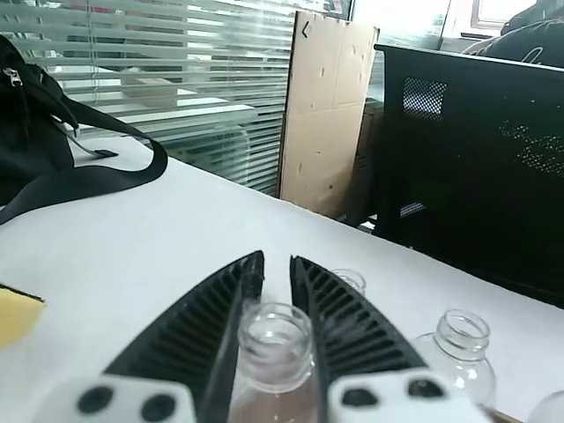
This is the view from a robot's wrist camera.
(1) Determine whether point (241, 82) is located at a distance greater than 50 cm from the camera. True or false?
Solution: True
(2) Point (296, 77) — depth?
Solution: Approximately 109.3 cm
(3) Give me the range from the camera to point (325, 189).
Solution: Approximately 148.5 cm
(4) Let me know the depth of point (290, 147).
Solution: Approximately 120.5 cm
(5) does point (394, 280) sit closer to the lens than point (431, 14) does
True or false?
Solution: True
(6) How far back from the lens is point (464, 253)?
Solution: Approximately 53.5 cm
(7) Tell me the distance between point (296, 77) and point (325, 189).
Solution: Approximately 49.9 cm
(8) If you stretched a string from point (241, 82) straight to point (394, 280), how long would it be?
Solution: Approximately 89.3 cm
